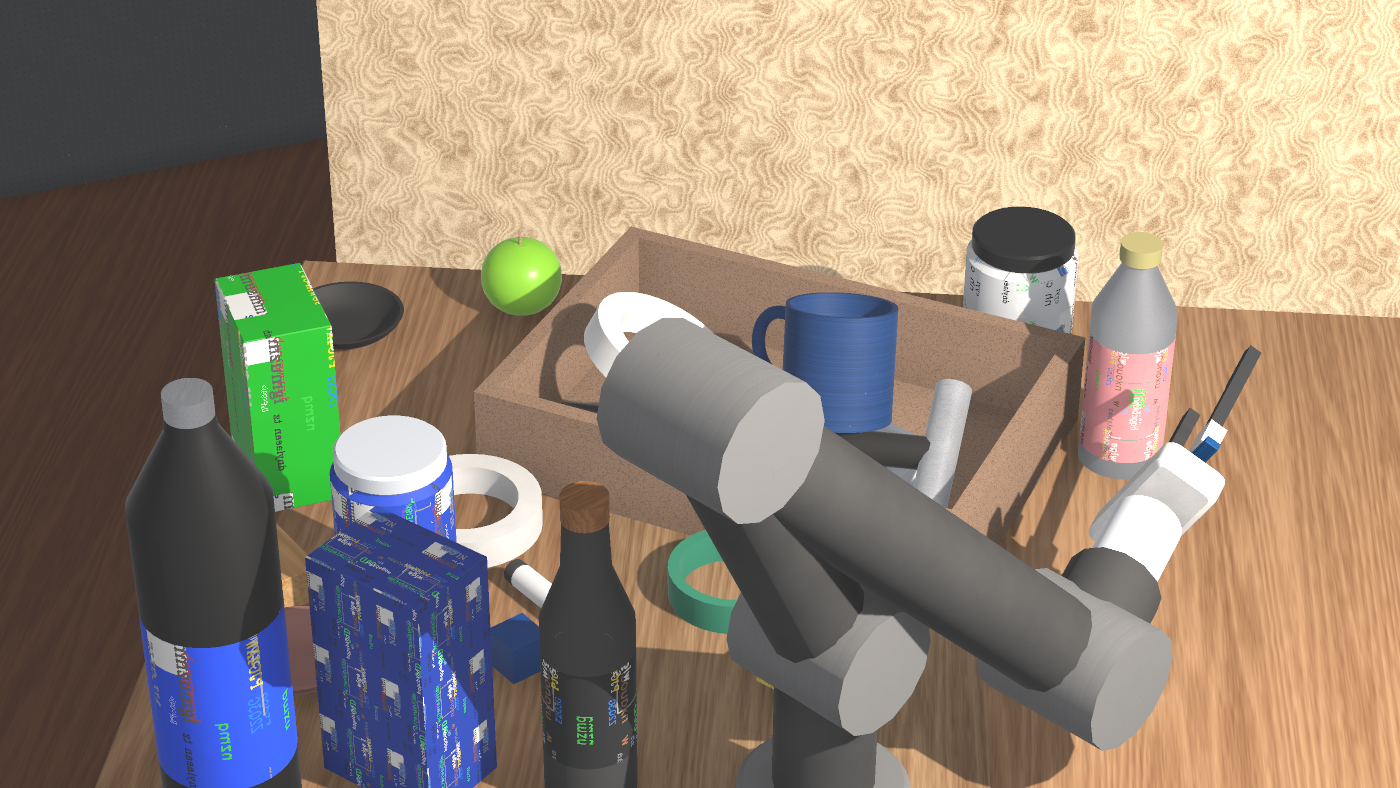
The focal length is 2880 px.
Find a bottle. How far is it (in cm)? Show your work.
Pixel: (211, 605)
Edge pixels: (136, 593), (281, 579)
Size in pixels = √((281 − 136)² + (593 − 579)²) = 146 px
Actual size ≈ 8.6 cm
Depth = focal length × actual size / size in pixels = 2880 × 8.6 / 146 = 169.6 cm
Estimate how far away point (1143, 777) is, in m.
1.86
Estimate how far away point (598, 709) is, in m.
1.78
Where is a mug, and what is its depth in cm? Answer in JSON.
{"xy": [839, 354], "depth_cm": 205.8}
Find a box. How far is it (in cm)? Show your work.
Pixel: (402, 656)
Edge pixels: (314, 652), (490, 643)
Size in pixels = √((490 − 314)² + (652 − 643)²) = 176 px
Actual size ≈ 11.1 cm
Depth = focal length × actual size / size in pixels = 2880 × 11.1 / 176 = 181.6 cm
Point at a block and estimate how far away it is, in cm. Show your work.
Pixel: (516, 648)
Edge pixels: (513, 617), (517, 682)
Size in pixels = √((517 − 513)² + (682 − 617)²) = 65 px
Actual size ≈ 4.4 cm
Depth = focal length × actual size / size in pixels = 2880 × 4.4 / 65 = 195.0 cm
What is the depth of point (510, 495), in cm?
210.3
